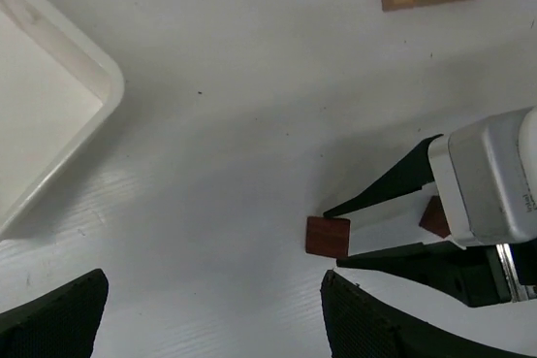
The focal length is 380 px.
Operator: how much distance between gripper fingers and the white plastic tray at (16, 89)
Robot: 19.9 centimetres
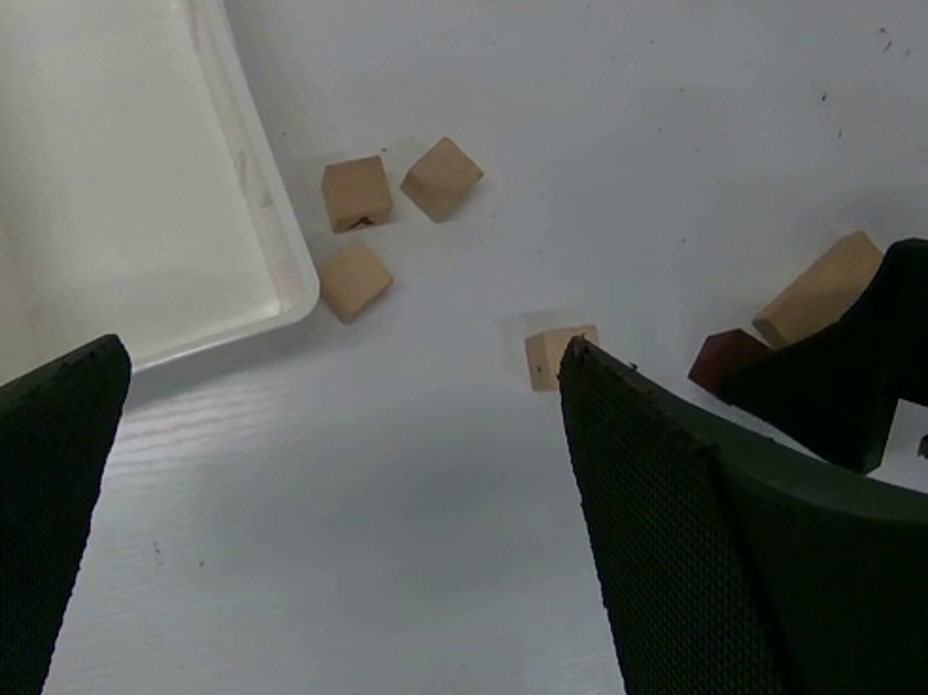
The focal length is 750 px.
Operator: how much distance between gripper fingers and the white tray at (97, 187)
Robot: 28.5 centimetres
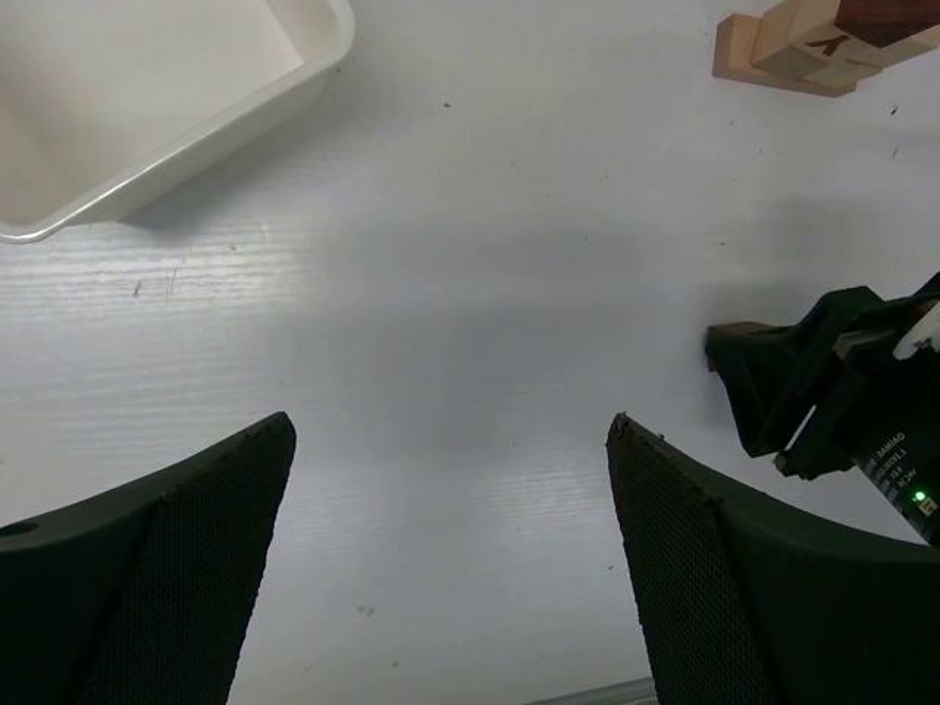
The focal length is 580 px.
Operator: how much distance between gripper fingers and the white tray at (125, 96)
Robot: 23.6 centimetres
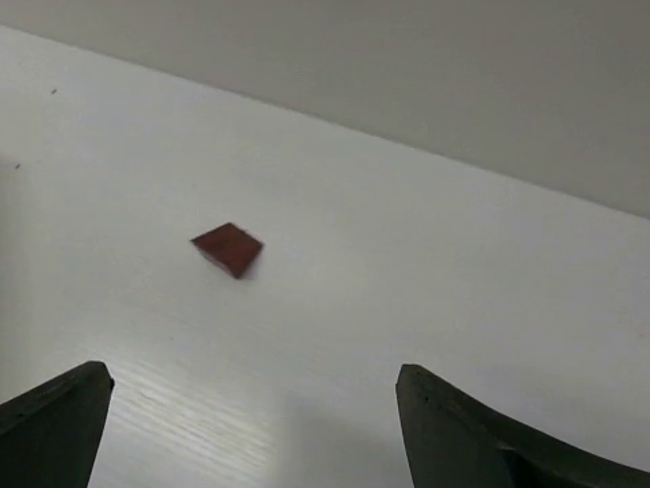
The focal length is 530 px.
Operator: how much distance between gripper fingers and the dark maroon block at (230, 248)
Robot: 19.0 centimetres
